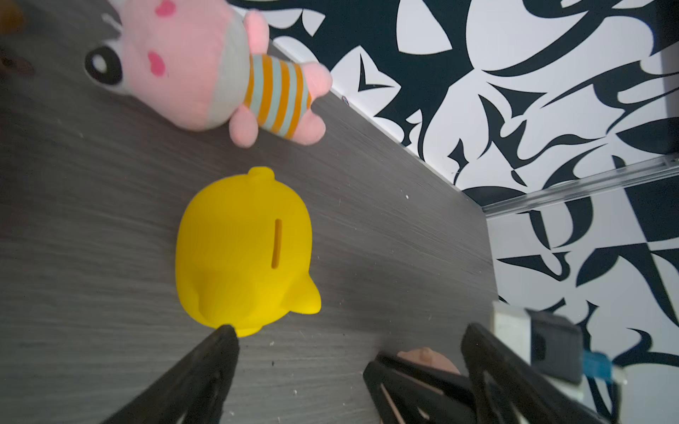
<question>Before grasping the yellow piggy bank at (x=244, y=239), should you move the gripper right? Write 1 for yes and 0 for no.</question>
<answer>0</answer>
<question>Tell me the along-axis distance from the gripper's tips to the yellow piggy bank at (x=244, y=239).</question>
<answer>6.4 cm.</answer>
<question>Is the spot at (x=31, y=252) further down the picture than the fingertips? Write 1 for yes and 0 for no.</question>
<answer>0.</answer>
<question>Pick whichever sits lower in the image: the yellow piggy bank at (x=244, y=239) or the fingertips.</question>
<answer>The fingertips.</answer>
